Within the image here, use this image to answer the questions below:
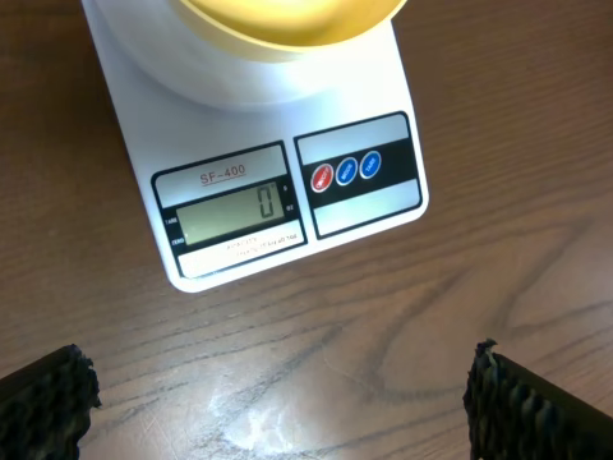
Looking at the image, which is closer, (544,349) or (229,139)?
(229,139)

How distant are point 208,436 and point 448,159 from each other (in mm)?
216

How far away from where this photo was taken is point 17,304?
0.19 m

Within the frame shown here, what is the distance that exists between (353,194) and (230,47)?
0.10 m

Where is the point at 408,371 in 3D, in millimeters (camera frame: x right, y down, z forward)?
(62, 87, 258)

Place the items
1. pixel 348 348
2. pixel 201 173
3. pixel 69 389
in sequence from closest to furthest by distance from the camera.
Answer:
pixel 69 389
pixel 201 173
pixel 348 348

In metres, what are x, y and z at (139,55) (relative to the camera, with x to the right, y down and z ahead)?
(-0.072, -0.076, 0.175)

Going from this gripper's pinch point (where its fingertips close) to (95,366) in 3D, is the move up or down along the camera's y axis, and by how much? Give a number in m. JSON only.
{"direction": "down", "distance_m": 0.035}

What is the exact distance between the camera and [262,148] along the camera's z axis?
20.7 centimetres

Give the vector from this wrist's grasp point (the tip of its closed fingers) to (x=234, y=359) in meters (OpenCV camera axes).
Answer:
(-0.034, 0.037, 0.130)

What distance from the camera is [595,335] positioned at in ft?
1.00

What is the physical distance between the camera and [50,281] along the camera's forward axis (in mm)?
196

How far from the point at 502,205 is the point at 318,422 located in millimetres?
180

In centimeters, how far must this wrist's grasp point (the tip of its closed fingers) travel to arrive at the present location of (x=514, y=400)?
4.9

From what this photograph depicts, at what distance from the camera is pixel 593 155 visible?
0.30 m

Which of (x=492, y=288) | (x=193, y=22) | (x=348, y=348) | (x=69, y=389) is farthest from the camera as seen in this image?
(x=492, y=288)

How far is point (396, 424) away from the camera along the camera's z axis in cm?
25.6

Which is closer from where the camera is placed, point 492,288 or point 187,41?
point 187,41

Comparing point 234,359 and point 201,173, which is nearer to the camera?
point 201,173

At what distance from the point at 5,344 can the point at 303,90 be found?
0.618 ft

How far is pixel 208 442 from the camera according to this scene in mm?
221

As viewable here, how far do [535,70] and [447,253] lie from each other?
0.14 m

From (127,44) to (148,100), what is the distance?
0.082 ft

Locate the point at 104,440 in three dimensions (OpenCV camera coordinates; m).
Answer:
(-0.103, 0.107, 0.205)

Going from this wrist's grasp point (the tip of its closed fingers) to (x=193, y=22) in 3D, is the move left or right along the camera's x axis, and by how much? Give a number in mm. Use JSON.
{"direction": "left", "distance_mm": 35}

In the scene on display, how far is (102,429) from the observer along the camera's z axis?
0.671ft

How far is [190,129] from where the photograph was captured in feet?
0.64
